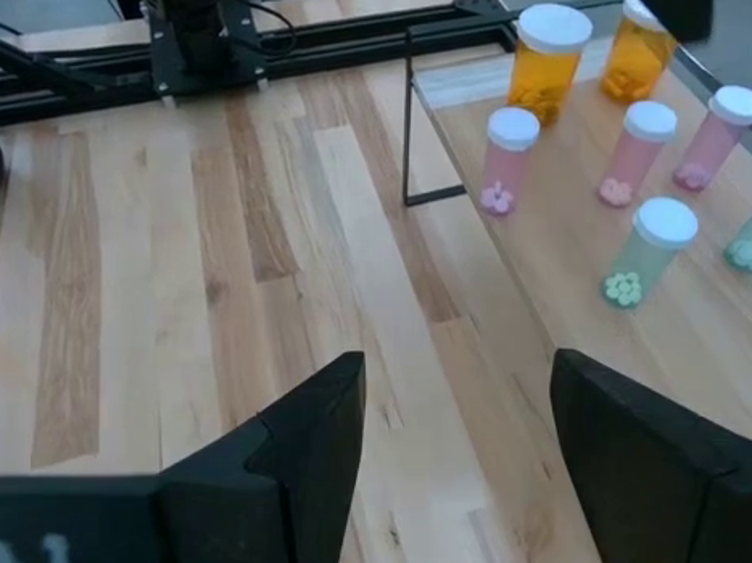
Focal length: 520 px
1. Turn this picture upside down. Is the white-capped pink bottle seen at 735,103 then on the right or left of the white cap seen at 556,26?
Left.
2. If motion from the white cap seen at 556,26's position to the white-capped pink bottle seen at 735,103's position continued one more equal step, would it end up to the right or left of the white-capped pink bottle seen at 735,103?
Right.
